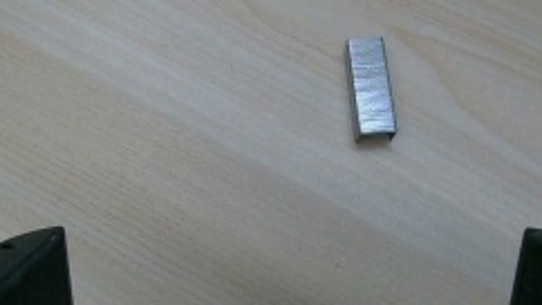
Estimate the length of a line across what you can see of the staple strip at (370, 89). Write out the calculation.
Physical span: about 1.3 cm
Edge pixels: (350, 92), (390, 87)
Span in the image = sqrt((390 - 350)^2 + (92 - 87)^2) = 40 px
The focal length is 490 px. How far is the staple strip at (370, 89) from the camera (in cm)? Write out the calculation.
Depth = focal length * physical span / span in the image = 490 * 1.3 / 40 = 15.9 cm
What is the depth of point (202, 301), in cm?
15.5
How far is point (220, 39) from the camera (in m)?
0.178
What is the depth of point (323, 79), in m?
0.172
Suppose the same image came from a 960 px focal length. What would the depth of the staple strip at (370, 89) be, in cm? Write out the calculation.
Depth = focal length * physical span / span in the image = 960 * 1.3 / 40 = 31.2 cm
